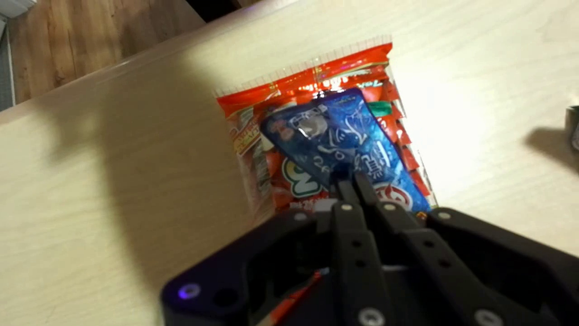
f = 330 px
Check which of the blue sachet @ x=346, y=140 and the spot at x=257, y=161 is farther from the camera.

Probably the spot at x=257, y=161.

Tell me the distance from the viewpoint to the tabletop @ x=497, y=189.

Estimated at 24.6cm.

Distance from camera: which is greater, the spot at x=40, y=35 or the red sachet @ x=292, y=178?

The farther one is the spot at x=40, y=35.

